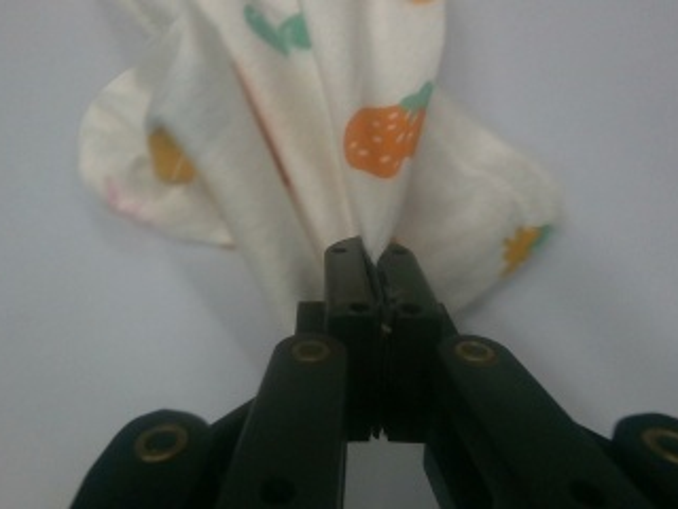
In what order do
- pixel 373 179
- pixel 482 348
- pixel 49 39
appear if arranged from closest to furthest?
pixel 482 348, pixel 373 179, pixel 49 39

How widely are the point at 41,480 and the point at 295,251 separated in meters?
0.085

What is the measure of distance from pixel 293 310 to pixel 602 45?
0.138 metres

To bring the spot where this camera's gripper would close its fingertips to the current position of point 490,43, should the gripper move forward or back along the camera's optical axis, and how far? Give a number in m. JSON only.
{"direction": "forward", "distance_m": 0.042}

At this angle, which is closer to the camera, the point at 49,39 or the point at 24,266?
the point at 24,266

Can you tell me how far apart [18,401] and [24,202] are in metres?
0.058

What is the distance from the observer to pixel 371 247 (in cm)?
10.2

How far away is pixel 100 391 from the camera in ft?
0.382

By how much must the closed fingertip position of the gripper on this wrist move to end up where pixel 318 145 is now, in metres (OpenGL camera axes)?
(-0.009, 0.034, -0.003)

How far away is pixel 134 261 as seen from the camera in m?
0.128

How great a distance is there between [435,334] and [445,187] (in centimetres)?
5.2

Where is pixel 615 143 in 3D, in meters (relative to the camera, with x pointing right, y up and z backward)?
(0.083, 0.034, -0.142)

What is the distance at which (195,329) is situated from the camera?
0.122m

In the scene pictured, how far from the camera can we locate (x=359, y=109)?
0.110 metres

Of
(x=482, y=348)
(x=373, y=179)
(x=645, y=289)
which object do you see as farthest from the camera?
(x=645, y=289)

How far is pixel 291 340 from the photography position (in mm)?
75

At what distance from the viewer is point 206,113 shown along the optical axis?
0.103 metres

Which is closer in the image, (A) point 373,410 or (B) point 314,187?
(A) point 373,410

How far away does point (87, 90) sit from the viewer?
14.8cm

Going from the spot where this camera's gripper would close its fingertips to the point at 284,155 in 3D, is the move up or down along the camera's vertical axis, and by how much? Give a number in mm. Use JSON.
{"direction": "up", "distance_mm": 31}

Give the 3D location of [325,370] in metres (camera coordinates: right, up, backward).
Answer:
(-0.002, -0.017, -0.068)

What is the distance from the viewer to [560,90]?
0.487ft

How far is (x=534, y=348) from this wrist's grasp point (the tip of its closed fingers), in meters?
0.051

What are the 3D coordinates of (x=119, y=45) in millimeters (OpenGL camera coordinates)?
(-75, 72, -154)

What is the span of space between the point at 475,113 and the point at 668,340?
0.082 meters

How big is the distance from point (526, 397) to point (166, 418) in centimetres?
4.8
